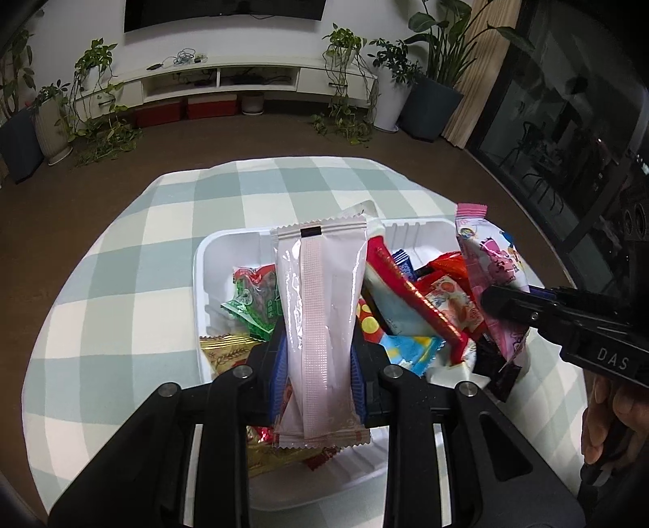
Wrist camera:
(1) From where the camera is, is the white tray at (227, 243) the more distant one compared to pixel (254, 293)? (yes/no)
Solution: yes
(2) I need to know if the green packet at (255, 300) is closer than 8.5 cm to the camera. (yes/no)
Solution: no
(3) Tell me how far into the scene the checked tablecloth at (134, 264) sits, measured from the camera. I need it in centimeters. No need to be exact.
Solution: about 19 cm
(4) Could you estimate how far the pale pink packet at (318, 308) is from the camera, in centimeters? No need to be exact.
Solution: about 11 cm
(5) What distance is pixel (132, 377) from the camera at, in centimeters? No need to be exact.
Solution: about 13 cm
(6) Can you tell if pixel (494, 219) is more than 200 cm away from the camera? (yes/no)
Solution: no
